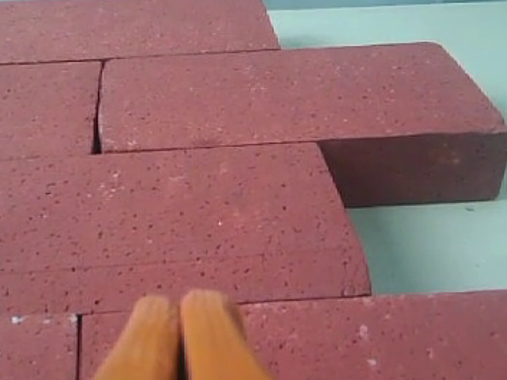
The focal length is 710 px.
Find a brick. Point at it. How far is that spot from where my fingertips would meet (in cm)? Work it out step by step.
Where the fingertips would meet: at (183, 347), depth ≈ 12.0 cm
Brick: at (408, 131), depth ≈ 39.9 cm
Forward = object depth - fingertip depth = 39.9 - 12.0 = 27.9 cm
Right of the fingertips ≈ 12.5 cm
Down from the fingertips ≈ -4.8 cm
Total distance = sqrt(forward^2 + right^2 + down^2) = sqrt(27.9^2 + 12.5^2 + (-4.8)^2) = 30.9 cm
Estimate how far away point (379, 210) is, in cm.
42.0
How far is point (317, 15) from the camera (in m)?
0.663
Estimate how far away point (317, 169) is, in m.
0.371
